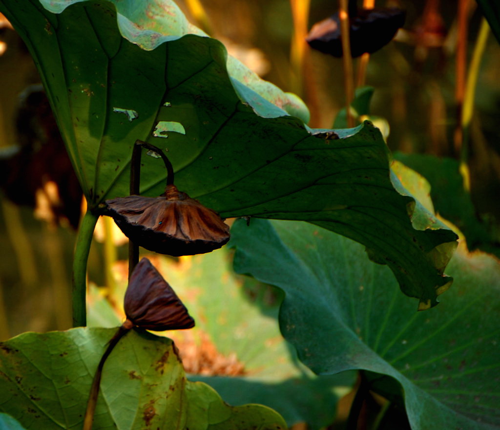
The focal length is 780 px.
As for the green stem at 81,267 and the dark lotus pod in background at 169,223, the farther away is the green stem.
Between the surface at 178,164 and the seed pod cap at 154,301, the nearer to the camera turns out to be the seed pod cap at 154,301.
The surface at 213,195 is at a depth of 74.8 centimeters.
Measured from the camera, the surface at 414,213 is 64.9 centimeters away.
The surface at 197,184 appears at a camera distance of 74.0 centimeters.
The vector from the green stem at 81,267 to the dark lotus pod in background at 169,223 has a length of 14.5 centimeters.
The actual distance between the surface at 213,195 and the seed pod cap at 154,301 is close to 17.1 centimeters.
